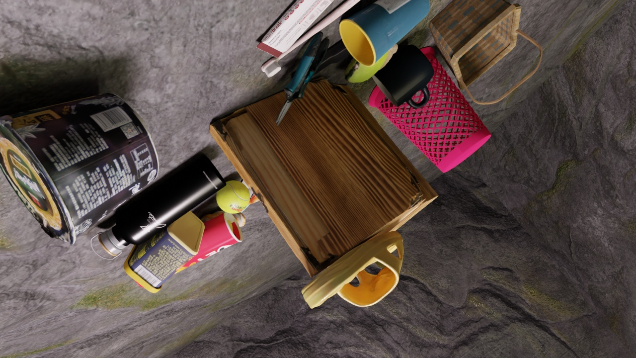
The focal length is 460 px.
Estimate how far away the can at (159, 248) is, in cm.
81.2
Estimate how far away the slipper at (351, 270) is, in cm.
66.5
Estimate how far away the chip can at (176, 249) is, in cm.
92.2
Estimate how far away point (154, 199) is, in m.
0.71
